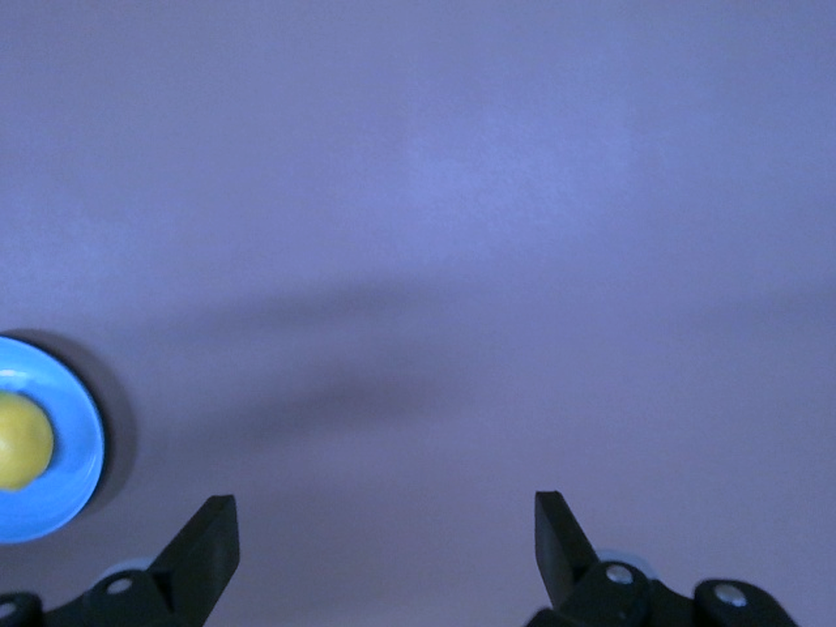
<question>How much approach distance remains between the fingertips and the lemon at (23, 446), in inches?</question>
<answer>10.5 inches</answer>
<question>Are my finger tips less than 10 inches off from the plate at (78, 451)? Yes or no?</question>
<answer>no</answer>
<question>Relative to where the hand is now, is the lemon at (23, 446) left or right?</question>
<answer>left</answer>
